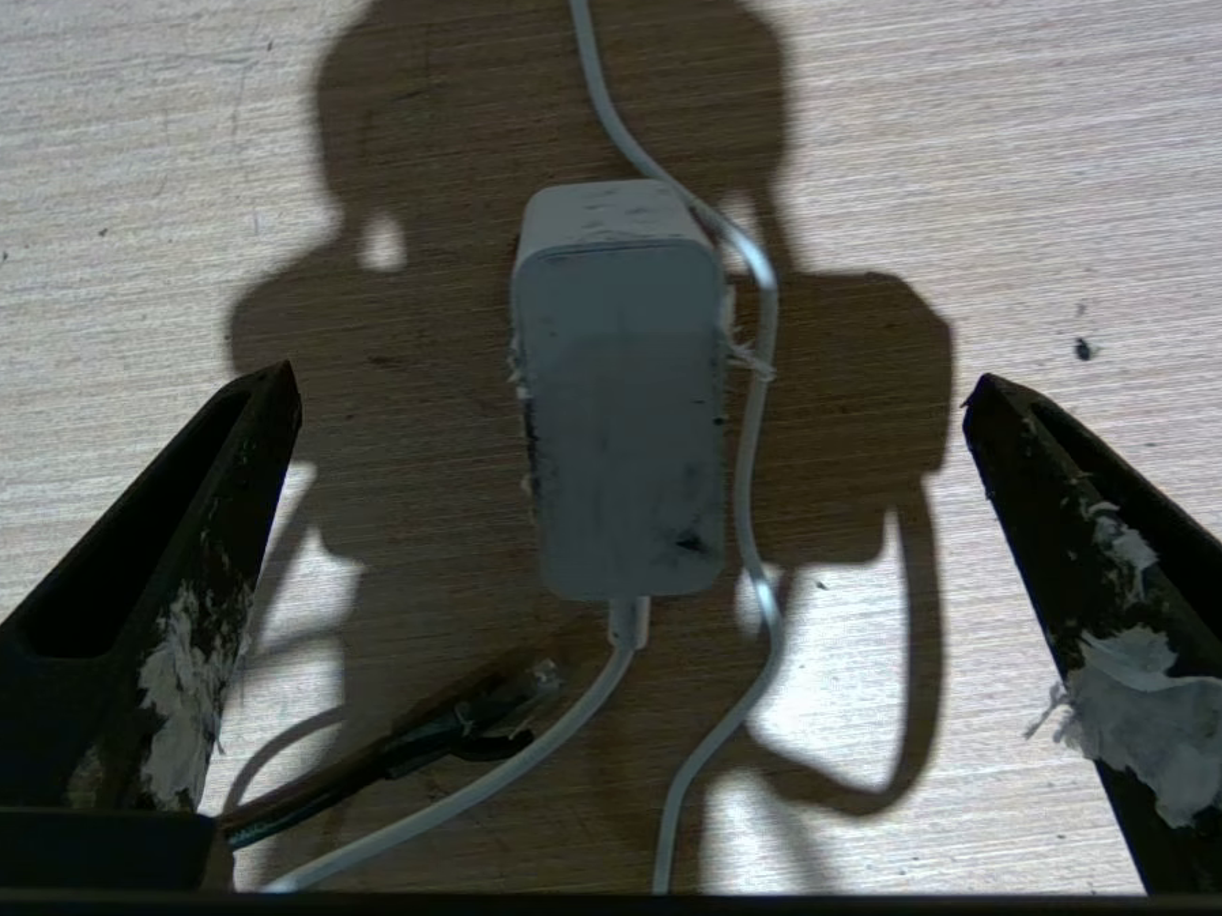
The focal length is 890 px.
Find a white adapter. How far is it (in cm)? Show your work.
Pixel: (617, 278)
Edges: (520, 392), (723, 387)
Apparent span = √((723 − 520)² + (392 − 387)²) = 203 px
Physical span ≈ 2.8 cm
Distance from the camera = focal length × physical span / apparent span = 890 × 2.8 / 203 = 12.3 cm
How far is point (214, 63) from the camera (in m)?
0.171
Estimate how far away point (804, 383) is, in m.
0.180
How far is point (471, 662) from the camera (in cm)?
18.8
